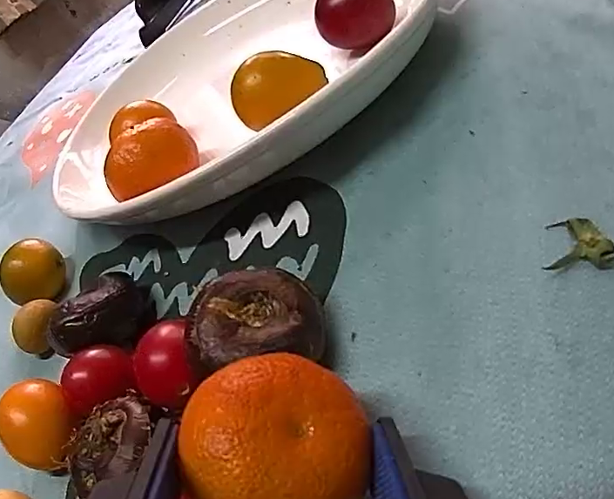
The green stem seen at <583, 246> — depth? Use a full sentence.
The camera is separated from the green stem seen at <583, 246> by 0.136 metres.
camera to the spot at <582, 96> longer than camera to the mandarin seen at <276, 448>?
Yes
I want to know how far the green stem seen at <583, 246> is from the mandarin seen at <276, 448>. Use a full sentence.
From the green stem seen at <583, 246> to the mandarin seen at <276, 448> it is 0.099 metres.
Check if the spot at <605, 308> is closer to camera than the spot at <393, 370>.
Yes
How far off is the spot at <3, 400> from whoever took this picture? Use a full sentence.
The spot at <3, 400> is at a depth of 0.182 metres.
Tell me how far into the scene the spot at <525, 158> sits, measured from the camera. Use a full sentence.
In this image, the depth of the spot at <525, 158> is roughly 0.168 metres.
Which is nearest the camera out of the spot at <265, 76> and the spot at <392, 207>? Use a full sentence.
Of the spot at <265, 76> and the spot at <392, 207>, the one in front from the camera's view is the spot at <392, 207>.
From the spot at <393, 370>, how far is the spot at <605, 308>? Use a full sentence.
From the spot at <393, 370> to the spot at <605, 308> it is 0.061 metres.
